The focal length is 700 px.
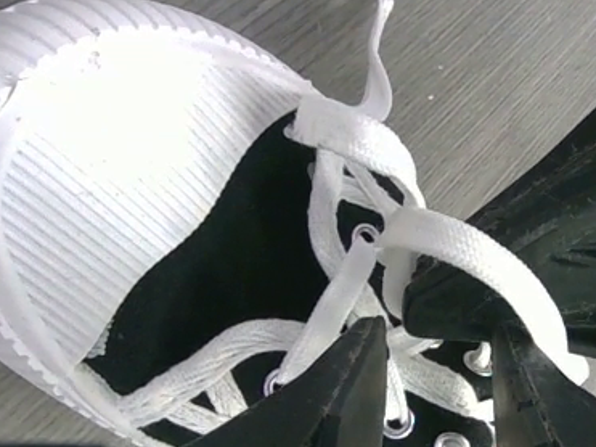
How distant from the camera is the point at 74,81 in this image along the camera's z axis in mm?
136

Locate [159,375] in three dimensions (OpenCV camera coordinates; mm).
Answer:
(-27, 31, 148)

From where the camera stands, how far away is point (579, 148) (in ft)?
0.428

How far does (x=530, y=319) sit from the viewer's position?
0.127m

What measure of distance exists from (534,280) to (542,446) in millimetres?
57

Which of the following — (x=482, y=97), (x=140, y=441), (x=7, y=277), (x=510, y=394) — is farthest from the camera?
(x=482, y=97)

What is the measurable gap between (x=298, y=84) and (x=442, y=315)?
0.064m

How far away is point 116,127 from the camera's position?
0.462 feet

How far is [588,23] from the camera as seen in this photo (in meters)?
0.296

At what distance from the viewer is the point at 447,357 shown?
16.5 cm

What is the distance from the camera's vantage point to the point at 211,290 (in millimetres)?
153

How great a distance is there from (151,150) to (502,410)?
0.083m

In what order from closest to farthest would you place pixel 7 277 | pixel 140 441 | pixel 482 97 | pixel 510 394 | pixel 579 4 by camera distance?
1. pixel 510 394
2. pixel 7 277
3. pixel 140 441
4. pixel 482 97
5. pixel 579 4

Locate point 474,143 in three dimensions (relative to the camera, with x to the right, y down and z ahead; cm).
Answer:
(6.7, -3.0, 25.8)

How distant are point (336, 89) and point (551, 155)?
9.6cm

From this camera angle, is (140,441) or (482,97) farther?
(482,97)

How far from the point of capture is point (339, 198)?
0.545 ft

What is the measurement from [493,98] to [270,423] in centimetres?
20.3

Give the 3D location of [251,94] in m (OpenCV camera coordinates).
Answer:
(-0.009, -0.028, 0.157)

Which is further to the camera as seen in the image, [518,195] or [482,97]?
[482,97]

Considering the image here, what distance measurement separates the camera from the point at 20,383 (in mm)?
175

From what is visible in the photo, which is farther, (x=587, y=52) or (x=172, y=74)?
(x=587, y=52)
